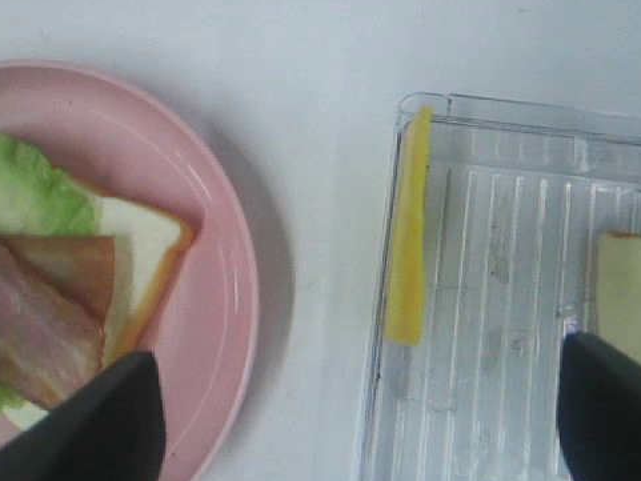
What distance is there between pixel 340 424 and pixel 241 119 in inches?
5.69

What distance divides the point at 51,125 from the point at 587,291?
0.25m

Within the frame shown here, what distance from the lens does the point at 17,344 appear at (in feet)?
0.90

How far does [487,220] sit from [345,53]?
0.332 feet

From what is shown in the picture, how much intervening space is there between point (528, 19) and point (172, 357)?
223 mm

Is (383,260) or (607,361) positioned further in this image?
(383,260)

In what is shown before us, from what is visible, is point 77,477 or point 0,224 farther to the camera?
point 0,224

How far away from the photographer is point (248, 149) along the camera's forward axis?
12.12 inches

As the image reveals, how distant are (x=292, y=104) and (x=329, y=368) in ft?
0.40

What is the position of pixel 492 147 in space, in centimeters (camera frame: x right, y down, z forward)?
(7.1, -3.9, 27.2)

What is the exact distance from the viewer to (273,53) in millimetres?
310

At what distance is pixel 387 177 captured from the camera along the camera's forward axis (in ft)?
0.99

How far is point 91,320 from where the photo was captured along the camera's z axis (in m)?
0.27

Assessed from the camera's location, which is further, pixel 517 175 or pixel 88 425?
pixel 517 175

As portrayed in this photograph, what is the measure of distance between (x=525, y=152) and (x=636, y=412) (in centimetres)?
19.9

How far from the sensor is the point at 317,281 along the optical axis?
0.987 ft

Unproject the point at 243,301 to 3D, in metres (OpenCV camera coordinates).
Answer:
(-0.032, 0.026, 0.282)

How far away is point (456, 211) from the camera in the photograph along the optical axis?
29.8cm

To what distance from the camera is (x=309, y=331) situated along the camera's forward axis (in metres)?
0.30

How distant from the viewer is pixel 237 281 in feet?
0.94

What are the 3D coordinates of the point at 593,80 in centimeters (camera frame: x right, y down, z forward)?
(12.5, -7.3, 29.9)
